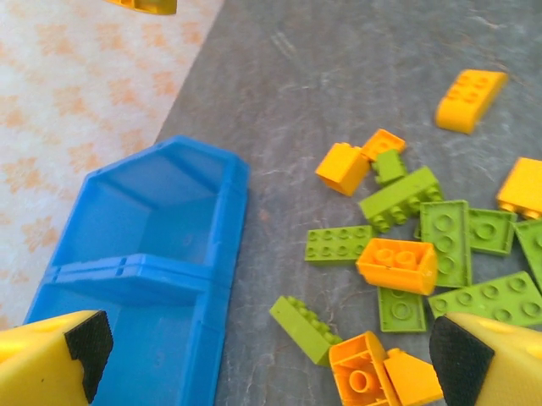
Is the lime green brick @ (401, 312) currently positioned left of the claw? Answer yes or no. -> No.
If the gripper wants to line up with the orange brick @ (394, 264), which way should it move laterally? -> right
